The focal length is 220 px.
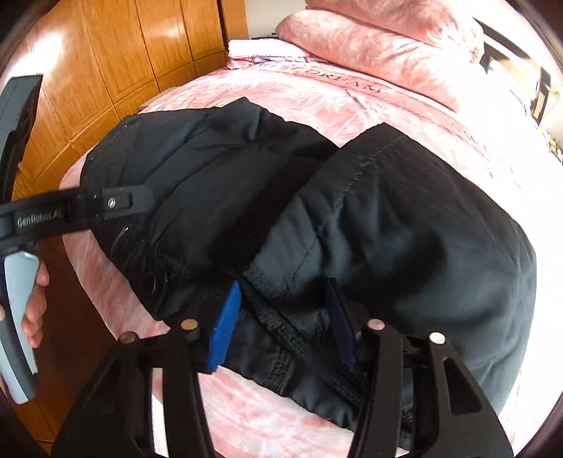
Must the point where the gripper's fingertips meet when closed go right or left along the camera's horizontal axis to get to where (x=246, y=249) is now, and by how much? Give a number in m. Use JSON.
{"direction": "left", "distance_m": 0.024}

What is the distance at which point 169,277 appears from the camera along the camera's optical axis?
0.134 m

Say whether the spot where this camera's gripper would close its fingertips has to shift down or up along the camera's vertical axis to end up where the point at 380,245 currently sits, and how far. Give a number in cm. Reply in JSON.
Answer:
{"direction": "up", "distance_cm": 2.9}

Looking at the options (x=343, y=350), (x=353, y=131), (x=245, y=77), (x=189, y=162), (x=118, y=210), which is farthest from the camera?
(x=245, y=77)

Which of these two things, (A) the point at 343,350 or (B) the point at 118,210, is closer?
(A) the point at 343,350

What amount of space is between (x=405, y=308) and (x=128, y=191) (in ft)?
0.573

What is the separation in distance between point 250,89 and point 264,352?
0.471m

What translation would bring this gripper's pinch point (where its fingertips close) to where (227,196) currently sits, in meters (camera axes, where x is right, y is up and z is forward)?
(-0.043, 0.063, 0.031)

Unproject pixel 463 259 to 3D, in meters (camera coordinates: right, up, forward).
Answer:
(0.109, -0.017, 0.096)

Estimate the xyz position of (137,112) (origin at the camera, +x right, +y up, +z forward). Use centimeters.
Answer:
(-103.5, 84.7, 110.5)

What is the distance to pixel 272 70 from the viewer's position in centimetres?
46.5

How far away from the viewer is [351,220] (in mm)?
120

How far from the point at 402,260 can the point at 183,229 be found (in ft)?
0.486

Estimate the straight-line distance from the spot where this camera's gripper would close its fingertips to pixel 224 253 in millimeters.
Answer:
45

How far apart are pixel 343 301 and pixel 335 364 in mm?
42

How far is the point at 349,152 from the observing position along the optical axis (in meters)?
0.139

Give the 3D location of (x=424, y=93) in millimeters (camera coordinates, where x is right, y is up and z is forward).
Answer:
(363, 353, 381)

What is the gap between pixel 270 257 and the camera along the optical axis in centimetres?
11.6

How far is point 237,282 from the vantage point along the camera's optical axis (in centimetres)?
11.2

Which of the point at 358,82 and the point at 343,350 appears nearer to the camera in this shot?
the point at 343,350

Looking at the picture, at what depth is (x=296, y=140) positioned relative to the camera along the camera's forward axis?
0.629 ft

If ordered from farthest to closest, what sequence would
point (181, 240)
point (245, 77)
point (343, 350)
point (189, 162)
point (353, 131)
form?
point (245, 77)
point (353, 131)
point (189, 162)
point (181, 240)
point (343, 350)

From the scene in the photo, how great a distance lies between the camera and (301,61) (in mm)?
524

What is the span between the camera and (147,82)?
104.8 cm

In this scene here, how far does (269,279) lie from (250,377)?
0.208ft

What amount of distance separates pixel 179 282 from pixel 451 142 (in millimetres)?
431

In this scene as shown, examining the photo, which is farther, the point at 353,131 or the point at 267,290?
the point at 353,131
